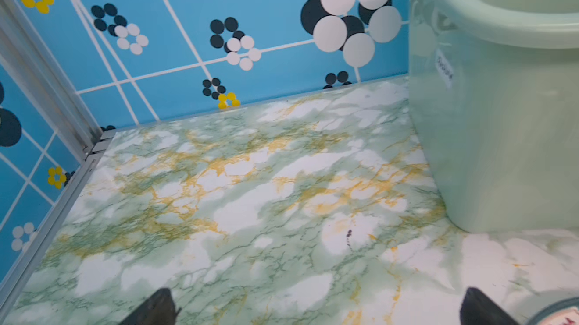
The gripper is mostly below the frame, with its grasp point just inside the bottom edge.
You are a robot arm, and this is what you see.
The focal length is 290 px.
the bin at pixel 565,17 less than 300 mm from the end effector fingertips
Yes.

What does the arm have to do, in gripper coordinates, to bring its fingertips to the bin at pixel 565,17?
Right by 123 mm; up by 72 mm; forward by 90 mm.

